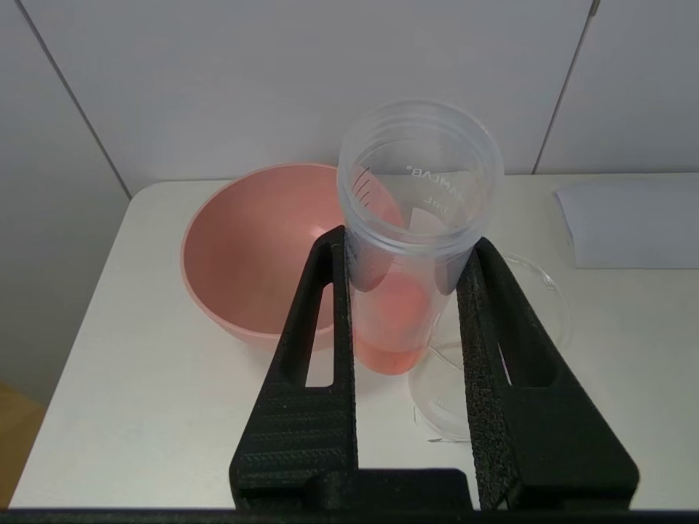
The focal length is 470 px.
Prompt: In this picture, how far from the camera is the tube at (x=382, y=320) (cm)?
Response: 12.8 cm

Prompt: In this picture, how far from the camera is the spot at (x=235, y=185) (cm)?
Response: 35.1 cm

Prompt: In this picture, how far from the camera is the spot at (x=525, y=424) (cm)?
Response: 7.1 cm

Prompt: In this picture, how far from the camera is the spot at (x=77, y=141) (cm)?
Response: 42.1 cm

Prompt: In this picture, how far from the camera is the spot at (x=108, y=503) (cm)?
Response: 29.5 cm

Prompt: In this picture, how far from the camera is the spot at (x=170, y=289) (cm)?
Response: 38.7 cm

